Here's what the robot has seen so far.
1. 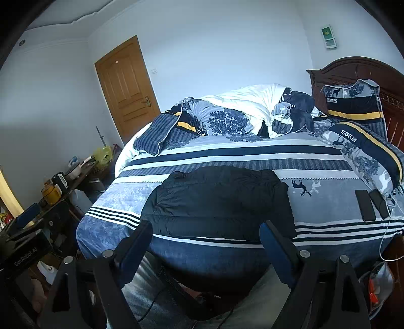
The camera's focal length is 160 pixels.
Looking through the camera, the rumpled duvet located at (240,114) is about 1059 millimetres away.
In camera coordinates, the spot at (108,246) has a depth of 558 millimetres.
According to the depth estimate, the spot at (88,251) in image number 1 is 675 millimetres from the camera.
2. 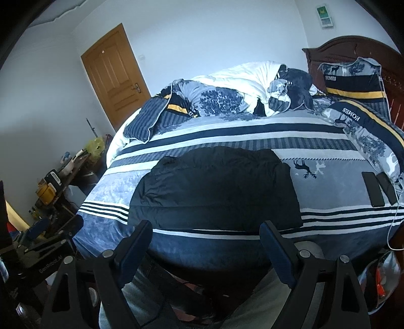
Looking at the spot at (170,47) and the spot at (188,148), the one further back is the spot at (170,47).
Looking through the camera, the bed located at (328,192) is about 389 millimetres away.
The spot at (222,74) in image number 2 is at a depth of 1045 millimetres.
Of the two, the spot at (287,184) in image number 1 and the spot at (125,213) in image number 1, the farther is the spot at (125,213) in image number 1.
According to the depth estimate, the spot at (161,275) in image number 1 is 407 millimetres from the camera.
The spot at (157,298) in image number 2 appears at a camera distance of 287 millimetres.
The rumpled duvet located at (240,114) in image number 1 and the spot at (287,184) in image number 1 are 708 millimetres apart.
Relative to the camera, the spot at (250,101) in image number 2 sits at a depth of 912 millimetres.
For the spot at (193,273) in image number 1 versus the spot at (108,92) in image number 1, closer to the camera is the spot at (193,273) in image number 1.
